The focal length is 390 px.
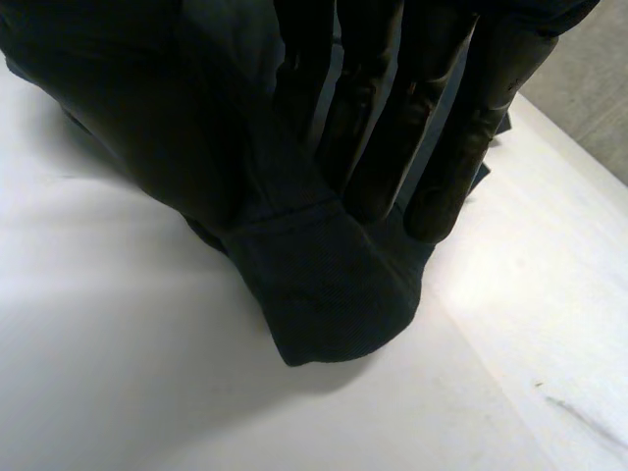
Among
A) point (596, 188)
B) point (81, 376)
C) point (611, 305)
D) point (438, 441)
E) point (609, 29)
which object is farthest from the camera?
point (609, 29)

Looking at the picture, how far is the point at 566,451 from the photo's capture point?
0.14 metres

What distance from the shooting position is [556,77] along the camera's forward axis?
1.957 ft

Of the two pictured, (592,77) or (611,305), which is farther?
(592,77)

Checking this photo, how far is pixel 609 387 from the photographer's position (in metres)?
0.18

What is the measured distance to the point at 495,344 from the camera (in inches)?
6.42

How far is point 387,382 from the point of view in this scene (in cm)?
12.5

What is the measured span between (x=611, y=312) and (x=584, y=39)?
517 millimetres

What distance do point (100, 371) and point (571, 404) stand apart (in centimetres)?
17.8

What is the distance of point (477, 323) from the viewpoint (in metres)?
0.17

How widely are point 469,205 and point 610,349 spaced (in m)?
0.11

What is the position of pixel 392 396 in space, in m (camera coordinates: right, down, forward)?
(0.026, 0.052, 0.123)

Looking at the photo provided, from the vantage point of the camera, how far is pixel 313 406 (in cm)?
11.0

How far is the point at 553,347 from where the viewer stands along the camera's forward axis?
0.595 feet

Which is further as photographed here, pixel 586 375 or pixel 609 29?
pixel 609 29

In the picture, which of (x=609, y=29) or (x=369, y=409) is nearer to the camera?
(x=369, y=409)

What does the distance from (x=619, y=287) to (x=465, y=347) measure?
191mm

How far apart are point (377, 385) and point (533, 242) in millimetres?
181

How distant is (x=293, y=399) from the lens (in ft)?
0.36

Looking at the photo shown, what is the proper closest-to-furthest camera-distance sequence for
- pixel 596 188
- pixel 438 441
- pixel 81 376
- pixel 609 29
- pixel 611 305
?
pixel 81 376
pixel 438 441
pixel 611 305
pixel 596 188
pixel 609 29

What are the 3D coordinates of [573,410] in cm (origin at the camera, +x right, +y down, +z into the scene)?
(10.9, 7.4, 15.9)

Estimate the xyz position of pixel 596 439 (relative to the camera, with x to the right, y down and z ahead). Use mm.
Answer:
(114, 83, 153)
